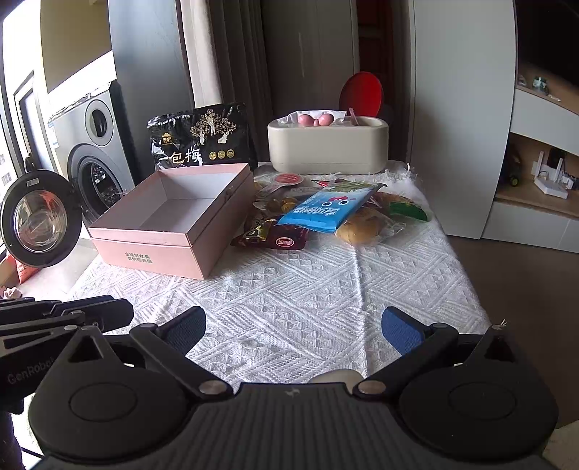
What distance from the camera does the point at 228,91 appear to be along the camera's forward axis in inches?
22.14

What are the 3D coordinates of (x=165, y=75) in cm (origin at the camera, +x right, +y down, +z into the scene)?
(-35.9, -48.0, 58.8)

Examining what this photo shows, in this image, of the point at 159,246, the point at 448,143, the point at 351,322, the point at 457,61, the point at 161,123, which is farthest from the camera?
the point at 448,143

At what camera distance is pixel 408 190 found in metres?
0.449

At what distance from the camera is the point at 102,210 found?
3.596 feet

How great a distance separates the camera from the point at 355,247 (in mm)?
338

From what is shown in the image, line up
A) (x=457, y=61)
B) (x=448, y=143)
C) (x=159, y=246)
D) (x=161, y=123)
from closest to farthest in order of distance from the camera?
(x=159, y=246), (x=161, y=123), (x=457, y=61), (x=448, y=143)

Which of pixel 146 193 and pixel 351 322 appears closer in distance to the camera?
pixel 351 322

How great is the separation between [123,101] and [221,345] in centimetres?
89.9

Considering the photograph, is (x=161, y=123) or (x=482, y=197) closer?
(x=161, y=123)

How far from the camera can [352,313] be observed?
0.851 ft

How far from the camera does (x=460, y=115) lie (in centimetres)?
81.9

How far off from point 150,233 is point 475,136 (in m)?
1.145

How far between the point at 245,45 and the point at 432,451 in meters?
0.841

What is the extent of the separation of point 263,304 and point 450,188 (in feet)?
3.567

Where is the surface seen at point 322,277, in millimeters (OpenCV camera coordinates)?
(34, 36, 304)

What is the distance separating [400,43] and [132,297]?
125.1 cm

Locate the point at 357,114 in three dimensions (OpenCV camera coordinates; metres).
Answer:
(0.196, -0.397, 0.736)

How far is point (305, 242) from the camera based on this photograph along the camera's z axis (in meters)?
0.356

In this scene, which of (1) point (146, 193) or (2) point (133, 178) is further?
(2) point (133, 178)

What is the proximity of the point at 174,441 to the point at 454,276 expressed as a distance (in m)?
0.326

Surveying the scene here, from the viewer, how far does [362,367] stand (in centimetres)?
21.0

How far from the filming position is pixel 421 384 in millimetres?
54
